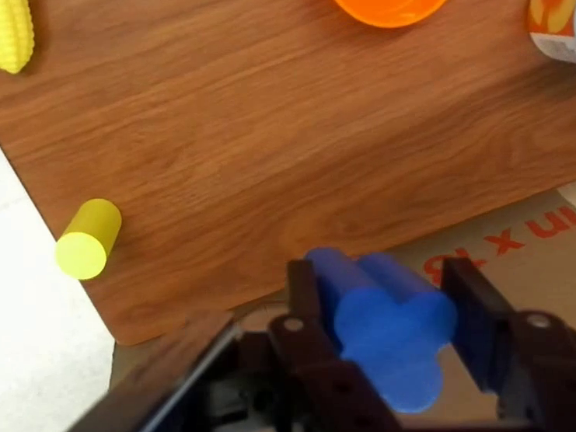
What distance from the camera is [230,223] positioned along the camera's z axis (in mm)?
391

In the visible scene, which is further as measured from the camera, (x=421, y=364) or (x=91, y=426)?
(x=421, y=364)

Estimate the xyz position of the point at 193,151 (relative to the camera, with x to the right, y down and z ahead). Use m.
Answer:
(-0.062, -0.041, 0.371)

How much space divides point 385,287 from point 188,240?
0.255 m

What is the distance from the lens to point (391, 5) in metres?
0.336

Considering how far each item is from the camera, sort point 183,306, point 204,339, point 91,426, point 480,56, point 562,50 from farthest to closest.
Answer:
1. point 183,306
2. point 480,56
3. point 562,50
4. point 204,339
5. point 91,426

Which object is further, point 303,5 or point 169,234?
point 169,234

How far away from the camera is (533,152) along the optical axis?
0.387 m

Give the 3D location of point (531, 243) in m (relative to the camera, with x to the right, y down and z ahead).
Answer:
(0.167, 0.019, 0.393)

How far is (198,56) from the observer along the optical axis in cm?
35.2

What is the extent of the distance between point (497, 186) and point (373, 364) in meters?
0.281

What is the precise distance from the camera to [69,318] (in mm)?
1204

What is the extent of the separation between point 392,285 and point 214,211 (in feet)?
0.802

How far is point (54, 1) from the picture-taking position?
1.103ft

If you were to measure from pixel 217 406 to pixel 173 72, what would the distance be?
0.910 ft

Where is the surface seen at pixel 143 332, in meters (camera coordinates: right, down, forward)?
(-0.106, 0.086, 0.415)

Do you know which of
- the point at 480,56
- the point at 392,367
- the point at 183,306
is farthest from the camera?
the point at 183,306

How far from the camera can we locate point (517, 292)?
0.356 m

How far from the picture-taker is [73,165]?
370 mm

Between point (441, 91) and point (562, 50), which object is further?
point (441, 91)

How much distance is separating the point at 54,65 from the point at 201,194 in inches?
4.66

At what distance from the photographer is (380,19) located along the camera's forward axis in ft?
1.101

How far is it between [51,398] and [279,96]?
115.9cm
